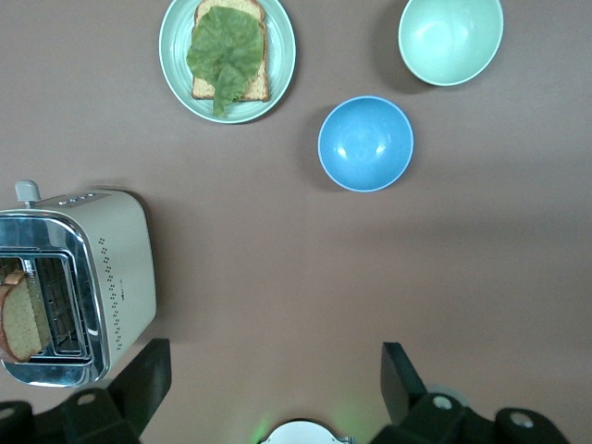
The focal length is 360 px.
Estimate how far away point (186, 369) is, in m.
0.686
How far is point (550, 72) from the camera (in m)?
0.526
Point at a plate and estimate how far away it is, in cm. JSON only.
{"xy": [176, 30], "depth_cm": 52.2}
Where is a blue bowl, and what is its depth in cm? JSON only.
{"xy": [366, 134], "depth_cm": 54.9}
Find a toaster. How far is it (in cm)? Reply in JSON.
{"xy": [79, 244], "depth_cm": 43.6}
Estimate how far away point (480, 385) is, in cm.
66.6
